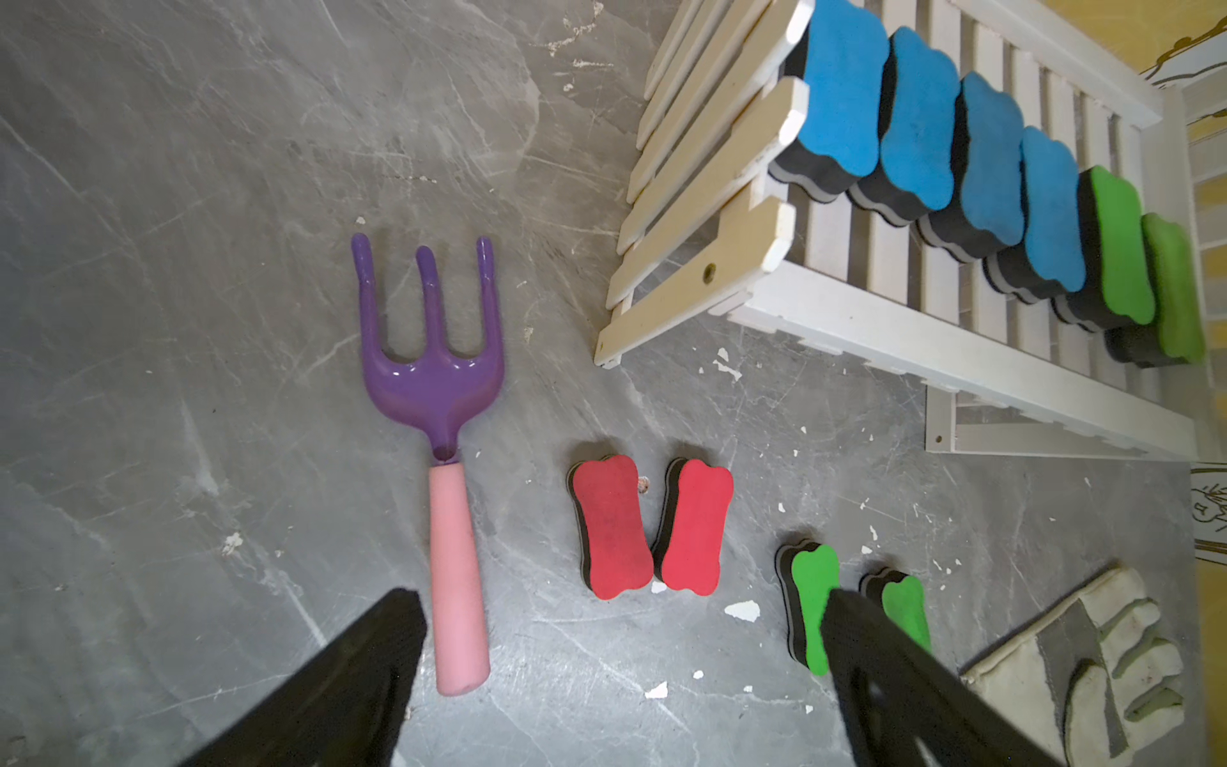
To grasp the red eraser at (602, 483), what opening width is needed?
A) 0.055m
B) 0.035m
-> B)
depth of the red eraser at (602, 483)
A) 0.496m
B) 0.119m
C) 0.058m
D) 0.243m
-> D)
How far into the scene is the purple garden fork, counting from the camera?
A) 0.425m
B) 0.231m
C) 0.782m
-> B)
